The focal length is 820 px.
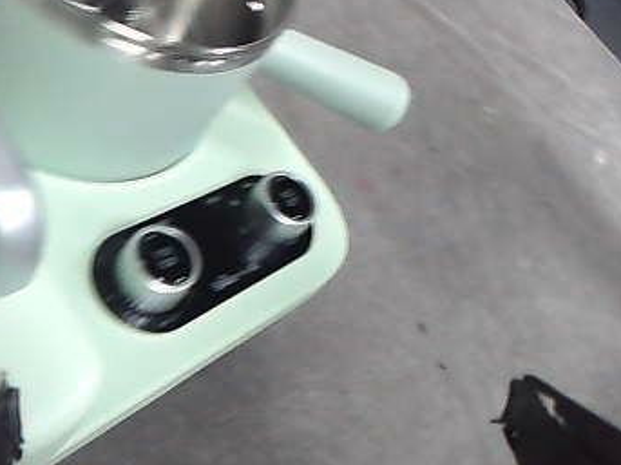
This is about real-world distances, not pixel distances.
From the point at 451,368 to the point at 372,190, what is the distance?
13.1cm

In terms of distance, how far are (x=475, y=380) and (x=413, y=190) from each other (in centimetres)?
14.4

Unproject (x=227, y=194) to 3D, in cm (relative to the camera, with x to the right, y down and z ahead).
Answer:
(-4.1, -1.9, 40.6)

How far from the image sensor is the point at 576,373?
0.58 m

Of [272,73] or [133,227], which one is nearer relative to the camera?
[133,227]

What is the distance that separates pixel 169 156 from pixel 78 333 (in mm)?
117

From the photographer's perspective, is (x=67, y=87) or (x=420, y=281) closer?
(x=67, y=87)

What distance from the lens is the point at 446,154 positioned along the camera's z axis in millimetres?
635

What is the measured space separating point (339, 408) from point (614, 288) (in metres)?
0.31

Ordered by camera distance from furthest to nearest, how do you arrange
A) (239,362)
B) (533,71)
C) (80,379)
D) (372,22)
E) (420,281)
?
1. (533,71)
2. (372,22)
3. (420,281)
4. (239,362)
5. (80,379)

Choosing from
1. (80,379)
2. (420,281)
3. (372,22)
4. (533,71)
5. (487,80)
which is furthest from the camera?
(533,71)

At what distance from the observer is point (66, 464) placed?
356 mm

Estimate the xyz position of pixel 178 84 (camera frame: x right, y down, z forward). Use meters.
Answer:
(-0.053, -0.059, 0.323)

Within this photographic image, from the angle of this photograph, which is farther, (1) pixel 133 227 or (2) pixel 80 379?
(1) pixel 133 227

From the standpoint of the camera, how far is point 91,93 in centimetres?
31.6

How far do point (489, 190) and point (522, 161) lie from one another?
0.215ft

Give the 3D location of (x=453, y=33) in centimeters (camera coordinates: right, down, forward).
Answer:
(12.9, -18.0, 74.5)

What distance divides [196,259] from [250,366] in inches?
4.10

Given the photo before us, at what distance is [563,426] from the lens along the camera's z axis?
4.12 inches

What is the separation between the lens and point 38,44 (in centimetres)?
30.0

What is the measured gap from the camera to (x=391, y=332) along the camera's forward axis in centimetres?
50.4

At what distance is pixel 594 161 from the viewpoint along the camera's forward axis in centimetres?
75.2

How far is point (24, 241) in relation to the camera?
0.871ft
